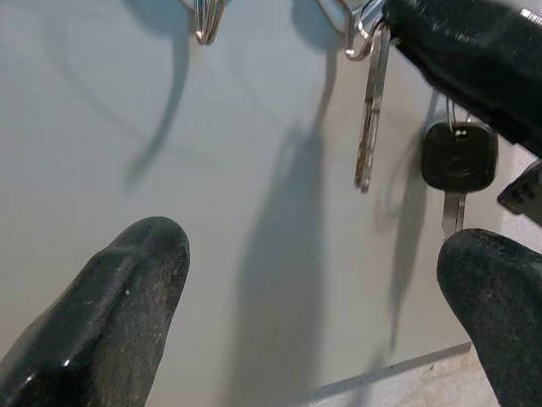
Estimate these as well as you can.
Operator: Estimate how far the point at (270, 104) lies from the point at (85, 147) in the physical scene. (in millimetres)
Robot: 65 millimetres
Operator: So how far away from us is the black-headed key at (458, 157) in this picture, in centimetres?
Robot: 19.2 centimetres
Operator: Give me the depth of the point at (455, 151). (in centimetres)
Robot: 19.1 centimetres
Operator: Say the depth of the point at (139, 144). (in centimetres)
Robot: 13.8 centimetres
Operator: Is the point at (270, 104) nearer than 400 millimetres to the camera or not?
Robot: yes
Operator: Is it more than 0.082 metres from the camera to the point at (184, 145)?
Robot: yes
